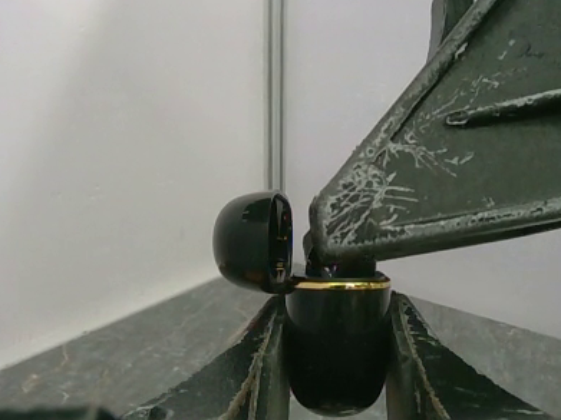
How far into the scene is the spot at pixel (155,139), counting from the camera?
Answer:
34.1in
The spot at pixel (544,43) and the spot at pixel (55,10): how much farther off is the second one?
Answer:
24.0in
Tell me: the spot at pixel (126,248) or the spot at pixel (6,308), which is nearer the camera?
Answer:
the spot at pixel (6,308)
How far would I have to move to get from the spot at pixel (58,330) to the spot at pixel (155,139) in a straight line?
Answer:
11.8in
